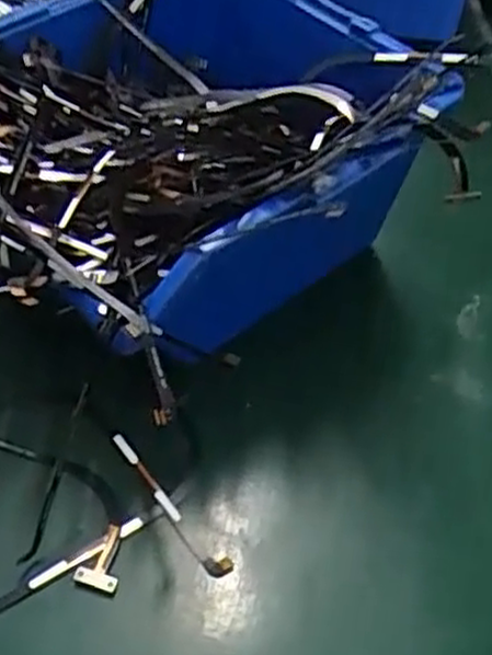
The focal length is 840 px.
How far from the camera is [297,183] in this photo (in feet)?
0.670

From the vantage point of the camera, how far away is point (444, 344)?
260 mm

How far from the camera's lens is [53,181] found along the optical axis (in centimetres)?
22.6

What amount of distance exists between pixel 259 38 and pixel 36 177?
9.1 centimetres

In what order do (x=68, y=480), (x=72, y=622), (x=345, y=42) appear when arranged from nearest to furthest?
(x=72, y=622) < (x=68, y=480) < (x=345, y=42)

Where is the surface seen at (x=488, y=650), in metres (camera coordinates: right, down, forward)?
(0.060, 0.079, 0.200)

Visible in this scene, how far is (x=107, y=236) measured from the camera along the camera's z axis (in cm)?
21.6

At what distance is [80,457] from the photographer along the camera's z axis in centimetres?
22.9

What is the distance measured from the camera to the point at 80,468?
0.747 feet

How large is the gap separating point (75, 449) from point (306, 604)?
0.076 m

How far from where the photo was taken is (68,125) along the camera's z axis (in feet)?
0.812

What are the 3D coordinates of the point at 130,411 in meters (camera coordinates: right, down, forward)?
(-0.032, 0.024, 0.237)

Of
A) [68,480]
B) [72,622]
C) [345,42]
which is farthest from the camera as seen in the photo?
[345,42]

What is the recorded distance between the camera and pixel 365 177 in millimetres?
215

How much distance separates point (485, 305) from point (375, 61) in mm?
82

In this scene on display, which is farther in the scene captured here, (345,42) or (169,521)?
(345,42)

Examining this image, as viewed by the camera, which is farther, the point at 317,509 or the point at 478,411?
the point at 478,411

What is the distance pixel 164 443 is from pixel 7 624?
0.064 metres

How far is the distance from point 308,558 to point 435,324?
89 mm

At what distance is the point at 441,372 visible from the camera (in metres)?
0.251

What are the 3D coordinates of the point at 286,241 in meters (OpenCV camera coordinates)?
(0.010, -0.022, 0.219)

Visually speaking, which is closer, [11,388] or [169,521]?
[169,521]

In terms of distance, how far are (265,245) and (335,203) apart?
0.071ft
